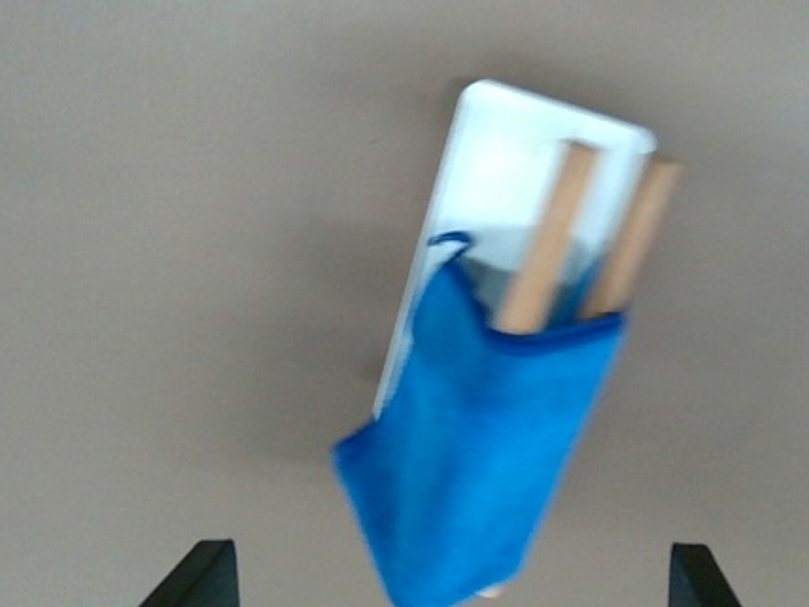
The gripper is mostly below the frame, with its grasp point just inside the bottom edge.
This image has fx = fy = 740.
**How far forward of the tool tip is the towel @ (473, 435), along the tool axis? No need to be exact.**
15 cm

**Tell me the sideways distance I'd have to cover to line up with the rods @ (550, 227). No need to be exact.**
right 3 cm

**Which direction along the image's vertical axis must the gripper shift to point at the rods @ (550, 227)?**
up

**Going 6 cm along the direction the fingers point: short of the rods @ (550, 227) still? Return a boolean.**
true

